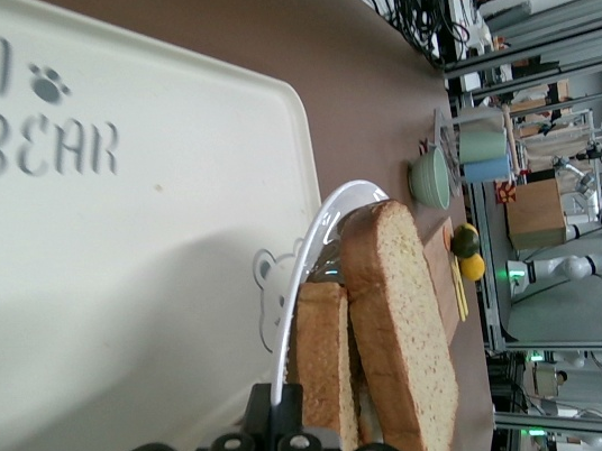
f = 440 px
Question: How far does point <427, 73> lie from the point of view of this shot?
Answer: 111.6 cm

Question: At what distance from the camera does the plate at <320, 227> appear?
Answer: 18.4 cm

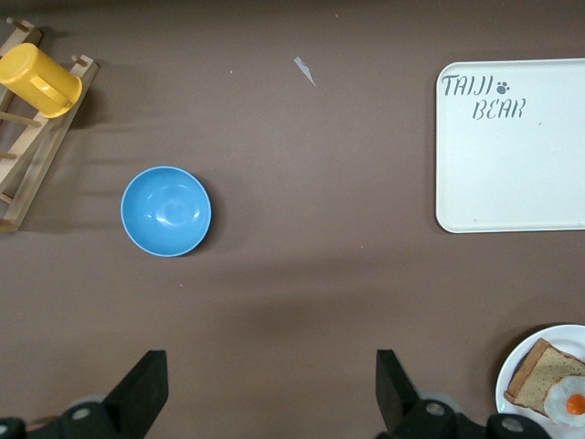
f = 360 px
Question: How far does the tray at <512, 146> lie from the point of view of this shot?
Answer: 55.5 cm

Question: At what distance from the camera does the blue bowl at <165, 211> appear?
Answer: 56.0 cm

